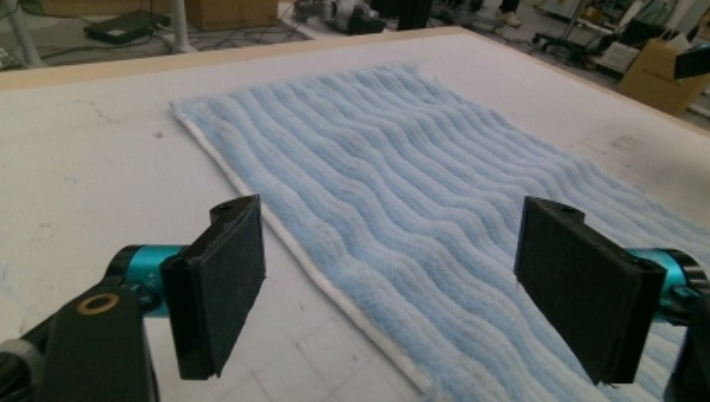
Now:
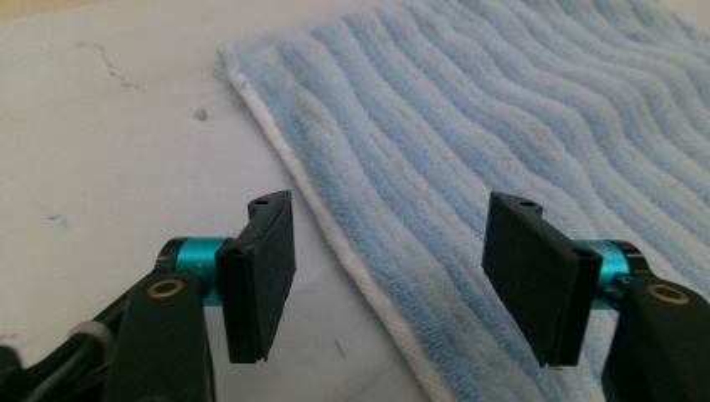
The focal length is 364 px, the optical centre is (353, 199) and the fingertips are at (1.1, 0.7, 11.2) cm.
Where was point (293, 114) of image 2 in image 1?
[216, 132]
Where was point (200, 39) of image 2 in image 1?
[158, 99]
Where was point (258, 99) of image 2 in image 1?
[194, 126]
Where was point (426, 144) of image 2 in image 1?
[292, 145]
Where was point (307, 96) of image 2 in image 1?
[224, 123]
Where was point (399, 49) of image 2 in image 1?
[282, 104]
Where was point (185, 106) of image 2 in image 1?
[147, 130]
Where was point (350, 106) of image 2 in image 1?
[250, 129]
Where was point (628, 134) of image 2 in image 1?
[411, 141]
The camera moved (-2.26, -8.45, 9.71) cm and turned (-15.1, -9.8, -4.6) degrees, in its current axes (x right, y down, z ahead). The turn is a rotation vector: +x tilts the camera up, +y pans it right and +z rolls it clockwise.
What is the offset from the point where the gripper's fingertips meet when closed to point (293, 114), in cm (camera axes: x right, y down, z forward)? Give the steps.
In image 1: (216, 132)
Lens distortion: small
Without the rotation = (216, 132) rotated by (15.1, 9.8, 4.6) degrees = (285, 22)
Disparity in y = 22 - 114 = -92 px
Pixels from centre = 22 - 199 = -177 px
Depth = (focal length * move down - pixels from centre * move ahead) / disparity = (364 * (-8.45) - (-177) * 9.71) / (-92) = (-3075.8 - (-1718.67)) / (-92) = -1357.13 / (-92) = 14.8 cm
Right of the camera = (x - centre x) * depth / focal length = (293 - 353) * 14.8 / 364 = -2.4 cm
Down from the camera = (y - centre y) * depth / focal length = (114 - 199) * 14.8 / 364 = -3.5 cm
Offset = (right, down, depth) - fingertips = (-2.4, -3.5, 14.8) - (1.1, 0.7, 11.2) = (-3.5, -4.2, 3.6) cm
If I closed now, would that point be between the fingertips? no
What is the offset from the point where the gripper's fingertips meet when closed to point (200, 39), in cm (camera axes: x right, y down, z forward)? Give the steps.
In image 1: (158, 99)
Lens distortion: small
Without the rotation = (158, 99) rotated by (15.1, 9.8, 4.6) degrees = (227, -17)
Disparity in y = -17 - 39 = -56 px
Pixels from centre = -17 - 199 = -216 px
Depth = (focal length * move down - pixels from centre * move ahead) / disparity = (364 * (-8.45) - (-216) * 9.71) / (-56) = (-3075.8 - (-2097.36)) / (-56) = -978.44 / (-56) = 17.5 cm
Right of the camera = (x - centre x) * depth / focal length = (200 - 353) * 17.5 / 364 = -7.4 cm
Down from the camera = (y - centre y) * depth / focal length = (39 - 199) * 17.5 / 364 = -7.7 cm
Offset = (right, down, depth) - fingertips = (-7.4, -7.7, 17.5) - (1.1, 0.7, 11.2) = (-8.5, -8.4, 6.3) cm
If I closed now, would that point be between the fingertips? no
